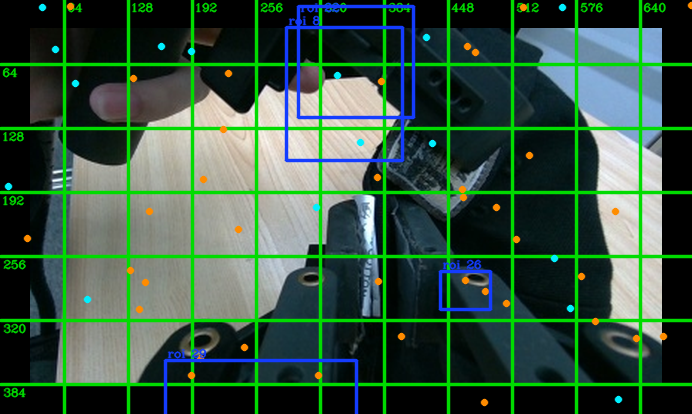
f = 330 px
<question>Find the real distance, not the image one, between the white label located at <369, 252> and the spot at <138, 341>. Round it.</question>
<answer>0.15 meters</answer>
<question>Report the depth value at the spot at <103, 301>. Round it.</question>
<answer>0.18 meters</answer>
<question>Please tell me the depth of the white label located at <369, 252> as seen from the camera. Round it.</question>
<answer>0.09 meters</answer>
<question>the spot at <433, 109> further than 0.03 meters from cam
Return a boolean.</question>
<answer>true</answer>
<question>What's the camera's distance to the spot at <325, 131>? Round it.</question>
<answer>0.32 meters</answer>
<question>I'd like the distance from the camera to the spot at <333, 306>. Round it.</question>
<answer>0.06 meters</answer>
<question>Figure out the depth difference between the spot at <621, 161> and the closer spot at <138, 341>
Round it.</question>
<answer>0.21 meters</answer>
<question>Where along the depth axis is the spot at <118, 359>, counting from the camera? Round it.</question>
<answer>0.16 meters</answer>
